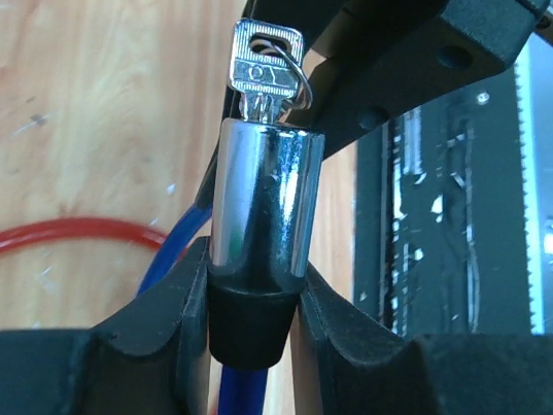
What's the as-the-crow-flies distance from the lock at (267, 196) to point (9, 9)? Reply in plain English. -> In the real scene, the lock at (267, 196) and point (9, 9) are separated by 30.8 centimeters, point to point.
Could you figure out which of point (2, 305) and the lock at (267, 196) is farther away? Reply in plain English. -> In this photo, of point (2, 305) and the lock at (267, 196), the more distant one is point (2, 305).
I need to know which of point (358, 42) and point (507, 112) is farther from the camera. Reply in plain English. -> Depth comparison of point (358, 42) and point (507, 112): the farther is point (507, 112).
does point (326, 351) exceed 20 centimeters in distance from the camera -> no
